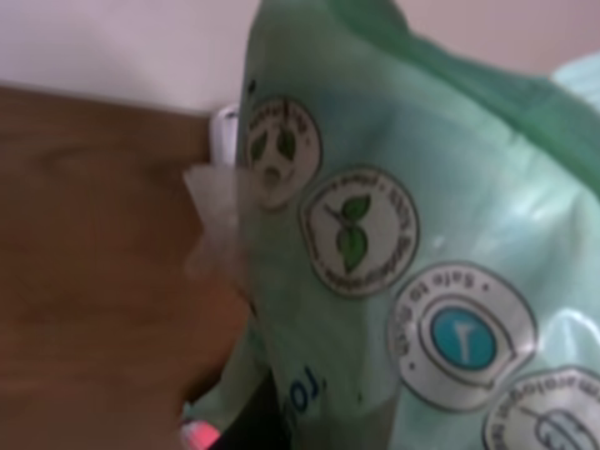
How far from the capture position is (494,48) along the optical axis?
1.789ft

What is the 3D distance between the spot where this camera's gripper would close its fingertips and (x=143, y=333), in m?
0.387

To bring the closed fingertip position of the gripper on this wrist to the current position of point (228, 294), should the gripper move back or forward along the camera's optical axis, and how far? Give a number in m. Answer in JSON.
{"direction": "forward", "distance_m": 0.392}

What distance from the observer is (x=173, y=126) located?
1.857ft

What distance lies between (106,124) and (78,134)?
0.121 feet

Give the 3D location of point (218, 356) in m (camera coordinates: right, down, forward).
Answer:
(-0.088, 0.144, 0.451)

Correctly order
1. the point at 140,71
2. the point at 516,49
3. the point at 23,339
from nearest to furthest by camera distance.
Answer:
the point at 23,339
the point at 140,71
the point at 516,49

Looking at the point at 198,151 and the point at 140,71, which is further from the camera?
the point at 198,151

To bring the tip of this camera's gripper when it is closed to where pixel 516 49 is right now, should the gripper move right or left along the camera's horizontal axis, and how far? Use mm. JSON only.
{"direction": "right", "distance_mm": 303}

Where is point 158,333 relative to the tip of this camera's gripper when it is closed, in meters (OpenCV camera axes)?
(-0.155, 0.080, 0.345)

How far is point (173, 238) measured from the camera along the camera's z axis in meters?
0.494

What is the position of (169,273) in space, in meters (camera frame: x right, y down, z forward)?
(-0.147, 0.055, 0.474)

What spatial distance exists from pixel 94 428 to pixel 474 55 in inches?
24.86

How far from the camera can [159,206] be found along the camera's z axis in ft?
1.658

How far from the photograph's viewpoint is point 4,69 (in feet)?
1.595

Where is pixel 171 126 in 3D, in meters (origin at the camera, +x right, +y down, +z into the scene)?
(-0.172, -0.133, 0.565)

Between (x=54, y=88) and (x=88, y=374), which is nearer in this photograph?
(x=88, y=374)

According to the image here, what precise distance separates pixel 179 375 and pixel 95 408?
0.077m

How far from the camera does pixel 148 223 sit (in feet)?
1.610

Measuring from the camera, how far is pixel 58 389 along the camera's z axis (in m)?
0.386

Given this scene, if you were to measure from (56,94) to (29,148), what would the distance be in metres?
0.086

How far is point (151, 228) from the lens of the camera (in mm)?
489

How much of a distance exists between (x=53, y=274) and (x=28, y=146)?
15.7 centimetres

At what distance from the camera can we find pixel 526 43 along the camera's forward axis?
1.791ft

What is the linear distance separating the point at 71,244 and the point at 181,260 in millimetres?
113

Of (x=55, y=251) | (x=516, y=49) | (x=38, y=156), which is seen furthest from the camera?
(x=516, y=49)

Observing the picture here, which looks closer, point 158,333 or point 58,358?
point 58,358
